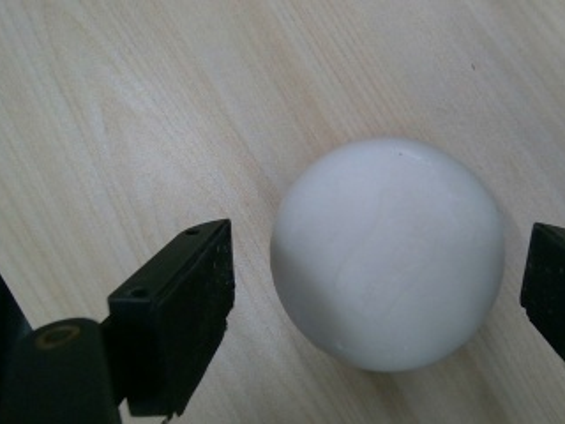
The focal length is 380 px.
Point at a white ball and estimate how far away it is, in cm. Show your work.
Location: (389, 253)
Edge pixels: (283, 202), (492, 306)
Size in the image = sqrt((492 - 283)**2 + (306 - 202)**2) = 233 px
Physical size ~ 6.2 cm
Depth = focal length * physical size / size in the image = 380 * 6.2 / 233 = 10.1 cm
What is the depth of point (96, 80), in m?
0.140
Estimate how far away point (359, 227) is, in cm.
10.0
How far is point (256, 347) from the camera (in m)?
0.138
